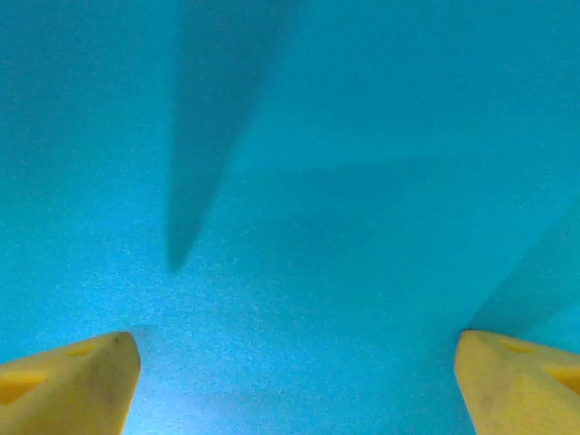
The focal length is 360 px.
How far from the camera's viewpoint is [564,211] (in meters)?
0.077

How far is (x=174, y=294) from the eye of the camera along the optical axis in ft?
0.308

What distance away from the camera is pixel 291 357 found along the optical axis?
9.8 cm

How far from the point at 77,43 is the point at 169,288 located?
59 millimetres

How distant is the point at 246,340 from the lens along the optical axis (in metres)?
0.097

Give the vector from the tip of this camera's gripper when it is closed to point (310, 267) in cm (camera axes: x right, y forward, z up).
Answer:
(0.3, -0.6, 2.2)

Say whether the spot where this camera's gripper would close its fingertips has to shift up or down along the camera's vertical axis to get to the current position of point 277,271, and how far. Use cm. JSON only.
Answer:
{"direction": "up", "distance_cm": 2.1}

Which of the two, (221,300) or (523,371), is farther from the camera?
(221,300)

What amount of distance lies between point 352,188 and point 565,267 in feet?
0.172

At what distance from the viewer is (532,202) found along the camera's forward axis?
3.02 inches

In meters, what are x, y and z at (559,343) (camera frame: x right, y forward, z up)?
(0.067, 0.088, -0.032)

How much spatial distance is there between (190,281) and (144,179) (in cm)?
2.8

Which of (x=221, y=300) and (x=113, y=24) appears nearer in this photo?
(x=113, y=24)

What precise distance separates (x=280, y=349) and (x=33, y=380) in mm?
56

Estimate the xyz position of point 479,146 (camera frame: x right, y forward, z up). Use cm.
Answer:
(3.9, 7.4, 1.5)

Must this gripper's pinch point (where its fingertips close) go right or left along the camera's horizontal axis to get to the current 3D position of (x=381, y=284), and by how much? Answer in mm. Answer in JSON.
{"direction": "right", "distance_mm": 21}

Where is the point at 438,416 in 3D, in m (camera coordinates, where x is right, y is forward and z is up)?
(0.042, 0.101, -0.057)

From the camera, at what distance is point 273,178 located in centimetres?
7.9

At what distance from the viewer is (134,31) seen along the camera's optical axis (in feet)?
0.232

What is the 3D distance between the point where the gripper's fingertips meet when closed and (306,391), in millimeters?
18

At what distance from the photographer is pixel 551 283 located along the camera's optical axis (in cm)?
8.3

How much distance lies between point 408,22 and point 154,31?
0.162ft

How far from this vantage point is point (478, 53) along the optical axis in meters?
0.067

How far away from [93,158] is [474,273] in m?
0.093
